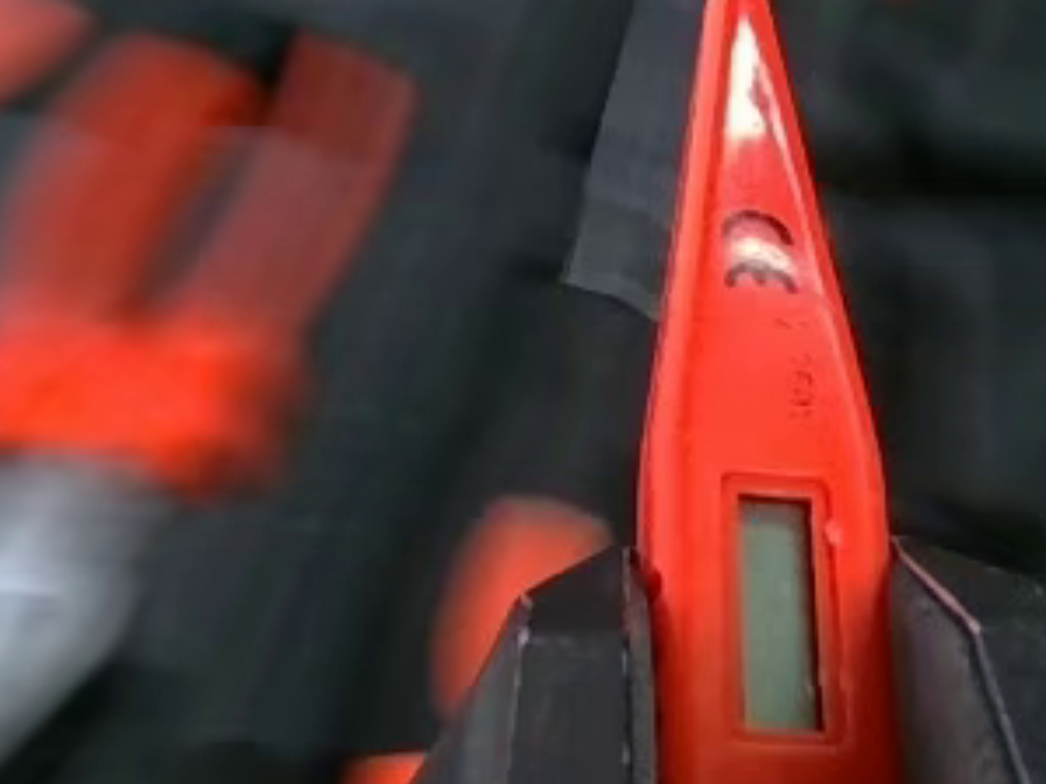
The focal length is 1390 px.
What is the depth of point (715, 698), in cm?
8.4
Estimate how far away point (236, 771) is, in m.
0.157
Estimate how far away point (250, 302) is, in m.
0.195
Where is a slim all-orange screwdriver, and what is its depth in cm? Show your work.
Location: (760, 607)
Opposite edges: (653, 592), (891, 586)
Size in pixels = sqrt((891 - 653)**2 + (592 - 586)**2) = 238 px
Actual size ~ 1.5 cm
Distance = focal length * actual size / size in pixels = 1390 * 1.5 / 238 = 8.8 cm
